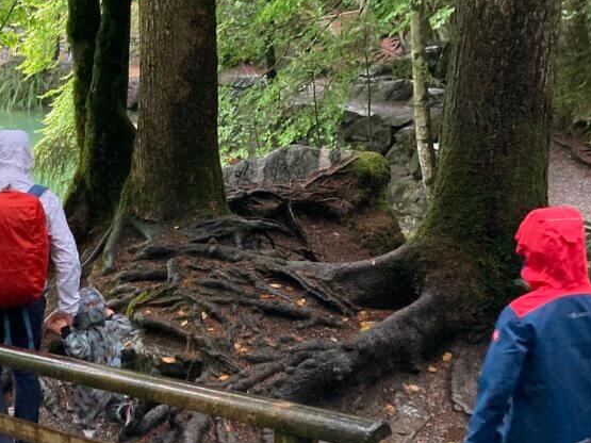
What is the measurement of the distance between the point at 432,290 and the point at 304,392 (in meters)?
1.47

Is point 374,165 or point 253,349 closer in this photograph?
point 253,349

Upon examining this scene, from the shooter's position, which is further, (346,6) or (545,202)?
(346,6)

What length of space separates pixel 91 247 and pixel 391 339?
362cm

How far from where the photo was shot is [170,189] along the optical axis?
23.9 feet

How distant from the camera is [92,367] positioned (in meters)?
3.28

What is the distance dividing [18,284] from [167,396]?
1519 mm

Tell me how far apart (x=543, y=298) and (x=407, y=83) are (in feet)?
50.6

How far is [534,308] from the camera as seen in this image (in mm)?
3175

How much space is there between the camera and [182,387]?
3004 mm

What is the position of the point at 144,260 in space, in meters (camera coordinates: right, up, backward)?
(-1.31, -0.34, -6.80)

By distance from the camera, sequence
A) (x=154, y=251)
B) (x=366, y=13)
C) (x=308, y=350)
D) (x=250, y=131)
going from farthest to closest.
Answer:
(x=250, y=131) → (x=366, y=13) → (x=154, y=251) → (x=308, y=350)

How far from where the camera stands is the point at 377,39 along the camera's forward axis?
1486 cm

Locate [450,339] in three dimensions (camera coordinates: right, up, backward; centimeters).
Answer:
(119, -91, -621)

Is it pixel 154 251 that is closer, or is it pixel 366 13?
pixel 154 251

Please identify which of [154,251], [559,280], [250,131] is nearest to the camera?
[559,280]

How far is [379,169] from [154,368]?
5270mm

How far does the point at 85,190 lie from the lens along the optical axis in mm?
8639

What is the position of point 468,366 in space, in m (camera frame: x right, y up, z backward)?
(1.27, -1.08, -5.98)

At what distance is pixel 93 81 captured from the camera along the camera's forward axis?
8793 millimetres

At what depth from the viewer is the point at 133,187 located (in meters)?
7.43

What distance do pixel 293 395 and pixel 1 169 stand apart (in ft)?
7.87

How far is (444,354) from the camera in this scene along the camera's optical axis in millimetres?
6183
